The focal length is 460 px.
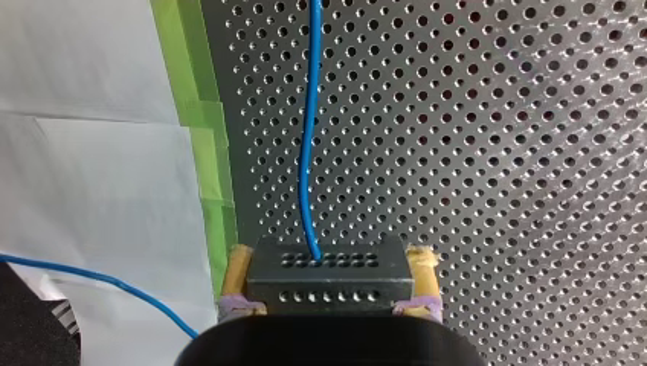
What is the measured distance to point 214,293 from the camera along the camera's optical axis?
55.8 cm

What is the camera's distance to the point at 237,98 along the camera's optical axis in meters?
0.441

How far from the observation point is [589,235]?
408 millimetres

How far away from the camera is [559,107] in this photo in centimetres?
37.1

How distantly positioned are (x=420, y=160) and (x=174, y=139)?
25.3 centimetres

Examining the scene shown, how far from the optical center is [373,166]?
0.434m

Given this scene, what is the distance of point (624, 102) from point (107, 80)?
47.4 cm

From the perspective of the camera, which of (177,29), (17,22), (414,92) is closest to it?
(414,92)

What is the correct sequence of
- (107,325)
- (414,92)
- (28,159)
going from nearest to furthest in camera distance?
(414,92)
(28,159)
(107,325)

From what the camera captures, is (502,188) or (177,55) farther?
(177,55)

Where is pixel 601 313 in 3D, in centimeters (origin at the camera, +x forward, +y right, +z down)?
(43.6, 26.1, 11.1)

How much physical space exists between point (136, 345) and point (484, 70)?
1.894 ft

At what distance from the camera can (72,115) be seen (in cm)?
51.0

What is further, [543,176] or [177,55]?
[177,55]

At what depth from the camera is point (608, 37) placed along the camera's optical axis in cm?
34.3

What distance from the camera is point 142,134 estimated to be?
49.1 cm

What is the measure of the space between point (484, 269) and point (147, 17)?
0.401 m

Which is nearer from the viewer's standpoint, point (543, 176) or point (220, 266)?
point (543, 176)

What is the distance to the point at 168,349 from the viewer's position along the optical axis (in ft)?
2.062

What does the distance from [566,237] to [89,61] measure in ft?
1.620

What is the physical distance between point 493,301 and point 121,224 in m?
0.439

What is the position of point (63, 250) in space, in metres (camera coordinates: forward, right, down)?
(0.629, -0.357, 0.075)

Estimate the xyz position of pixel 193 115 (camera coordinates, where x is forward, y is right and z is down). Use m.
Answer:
(0.462, -0.133, -0.081)
